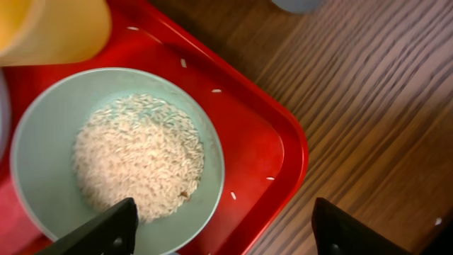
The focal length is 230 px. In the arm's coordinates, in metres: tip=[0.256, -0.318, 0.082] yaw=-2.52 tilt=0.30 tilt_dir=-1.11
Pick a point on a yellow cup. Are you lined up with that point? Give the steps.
Yellow cup: at (55, 30)
Spot straight below the gripper: (220, 164)
Error right in the image ≈ -0.075 m
Error up in the image ≈ 0.074 m
Image right, in the arm's axes = (cos(yaw), sin(yaw)) = (cos(-2.52), sin(-2.52)) = (-0.813, -0.582)
Image up, in the arm's axes = (-sin(yaw), cos(yaw)) = (0.582, -0.813)
Move = error right × image right + error up × image up = -0.075 × (-0.813, -0.582) + 0.074 × (0.582, -0.813) = (0.104, -0.017) m
Target = tip + move = (0.256, -0.318) + (0.104, -0.017) = (0.360, -0.335) m
Distance to move = √(0.104² + (-0.017)²) = 0.105 m
Lined up (within 0.02 m)? 0.105 ≥ 0.02, so no
